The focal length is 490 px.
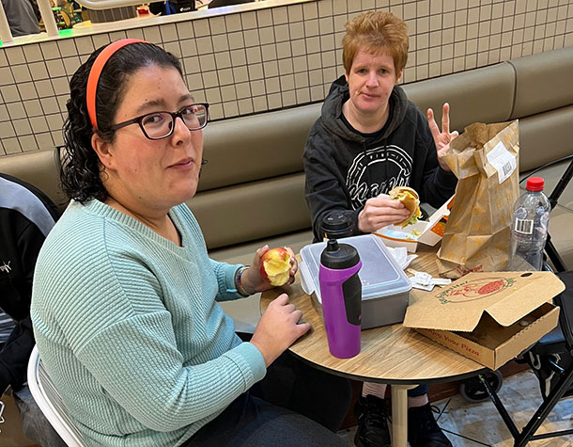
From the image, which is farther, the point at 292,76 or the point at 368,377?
the point at 292,76

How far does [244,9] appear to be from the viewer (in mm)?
2182

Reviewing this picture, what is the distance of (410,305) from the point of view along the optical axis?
1198 mm

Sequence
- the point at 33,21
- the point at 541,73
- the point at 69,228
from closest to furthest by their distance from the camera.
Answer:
the point at 69,228
the point at 541,73
the point at 33,21

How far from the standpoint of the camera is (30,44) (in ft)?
6.72

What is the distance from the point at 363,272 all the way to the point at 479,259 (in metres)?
0.34

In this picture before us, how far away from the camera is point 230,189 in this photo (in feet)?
7.50

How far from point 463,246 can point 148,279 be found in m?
0.82

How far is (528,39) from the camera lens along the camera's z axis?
2.69 metres

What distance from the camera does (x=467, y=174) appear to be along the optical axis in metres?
1.22

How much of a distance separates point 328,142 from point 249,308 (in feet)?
2.43

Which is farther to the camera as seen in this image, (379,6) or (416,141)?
(379,6)

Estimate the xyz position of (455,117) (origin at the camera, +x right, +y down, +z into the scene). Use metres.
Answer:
(0.85, -0.53, 2.44)

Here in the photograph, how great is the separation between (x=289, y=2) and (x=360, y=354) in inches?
68.3

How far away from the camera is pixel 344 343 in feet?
3.50

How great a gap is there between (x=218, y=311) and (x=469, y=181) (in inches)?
28.7

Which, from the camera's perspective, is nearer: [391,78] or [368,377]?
[368,377]

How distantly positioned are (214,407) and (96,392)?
239 millimetres

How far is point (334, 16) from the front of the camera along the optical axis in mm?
2299

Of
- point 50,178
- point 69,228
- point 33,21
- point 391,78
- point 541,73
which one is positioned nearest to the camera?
point 69,228

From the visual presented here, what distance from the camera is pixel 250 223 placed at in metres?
2.33

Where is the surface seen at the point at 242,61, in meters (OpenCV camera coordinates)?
(-0.20, -0.76, 2.27)

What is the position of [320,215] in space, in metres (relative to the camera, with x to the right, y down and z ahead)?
(0.12, -0.03, 1.74)
